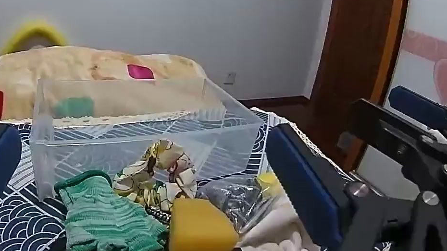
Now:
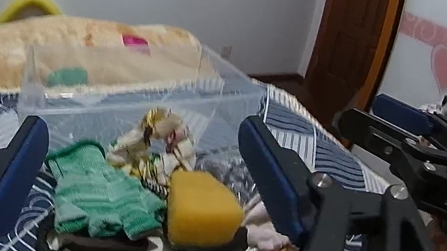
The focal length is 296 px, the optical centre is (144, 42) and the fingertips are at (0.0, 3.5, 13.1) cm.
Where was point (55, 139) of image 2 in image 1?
[65, 168]
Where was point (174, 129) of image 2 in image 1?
[176, 160]
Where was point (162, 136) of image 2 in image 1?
[165, 166]
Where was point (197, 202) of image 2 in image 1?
[196, 226]
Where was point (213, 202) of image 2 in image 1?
[210, 226]
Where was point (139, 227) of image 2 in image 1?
[143, 249]
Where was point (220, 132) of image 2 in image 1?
[221, 161]
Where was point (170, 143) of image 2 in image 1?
[172, 173]
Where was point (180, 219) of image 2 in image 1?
[180, 242]
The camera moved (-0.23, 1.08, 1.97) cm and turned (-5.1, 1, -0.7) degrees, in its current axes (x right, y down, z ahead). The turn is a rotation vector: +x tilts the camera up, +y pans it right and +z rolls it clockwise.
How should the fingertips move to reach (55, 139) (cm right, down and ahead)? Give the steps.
In image 1: (65, 168)
Lens distortion: too large to triangulate
Estimated depth ≈ 24.9 cm
Right of the camera ≈ -8.0 cm
Down from the camera ≈ 8.7 cm
From the fingertips = (right, down, depth) − fingertips = (-8.0, 8.7, 24.9) − (0.0, 3.5, 13.1) = (-8.0, 5.2, 11.8) cm
Between the fingers? no
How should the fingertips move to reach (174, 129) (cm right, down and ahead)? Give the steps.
In image 1: (176, 160)
Lens distortion: small
With the camera's turn undone = (176, 160) rotated by (5.1, -1, 0.7) degrees = (169, 131)
Shift in x = 169 − 174 = -5 px, too small to triangulate
Estimated depth ≈ 26.5 cm
Right of the camera ≈ 2.8 cm
Down from the camera ≈ 8.1 cm
From the fingertips = (right, down, depth) − fingertips = (2.8, 8.1, 26.5) − (0.0, 3.5, 13.1) = (2.8, 4.6, 13.4) cm
Between the fingers? no
